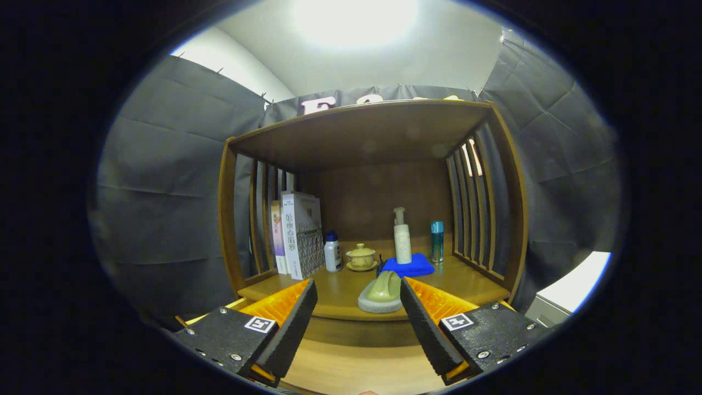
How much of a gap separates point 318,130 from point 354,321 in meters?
0.40

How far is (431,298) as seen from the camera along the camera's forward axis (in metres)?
0.10

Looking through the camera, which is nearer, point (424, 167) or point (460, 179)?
point (460, 179)

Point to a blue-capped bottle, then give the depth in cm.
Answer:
[436,241], 44.3 cm

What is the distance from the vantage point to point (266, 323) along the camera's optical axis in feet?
0.21

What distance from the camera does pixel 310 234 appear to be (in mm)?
473

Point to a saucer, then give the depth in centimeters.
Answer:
(361,269), 44.8 centimeters

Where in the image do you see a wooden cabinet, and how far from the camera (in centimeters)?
[362,131], 33.4 centimeters

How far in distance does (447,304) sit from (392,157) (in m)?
0.48

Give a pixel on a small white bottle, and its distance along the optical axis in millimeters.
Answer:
[332, 252], 459 millimeters

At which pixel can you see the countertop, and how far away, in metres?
(340,293), 0.323 metres

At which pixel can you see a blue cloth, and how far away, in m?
[408, 266], 0.410 m

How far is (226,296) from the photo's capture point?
627 mm

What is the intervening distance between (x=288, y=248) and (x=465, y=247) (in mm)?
466

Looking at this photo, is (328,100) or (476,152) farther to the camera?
(328,100)

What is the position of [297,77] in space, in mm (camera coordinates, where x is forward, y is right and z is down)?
(1705, -760, -1936)

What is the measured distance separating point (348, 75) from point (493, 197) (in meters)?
2.38

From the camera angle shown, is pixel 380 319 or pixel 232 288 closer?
pixel 380 319

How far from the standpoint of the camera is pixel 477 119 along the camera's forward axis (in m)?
0.24

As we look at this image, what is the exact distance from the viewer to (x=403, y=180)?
562 millimetres

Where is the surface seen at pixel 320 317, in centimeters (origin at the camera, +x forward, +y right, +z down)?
(24.2, -5.9, 22.0)

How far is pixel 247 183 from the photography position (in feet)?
2.95

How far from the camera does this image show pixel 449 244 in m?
0.52
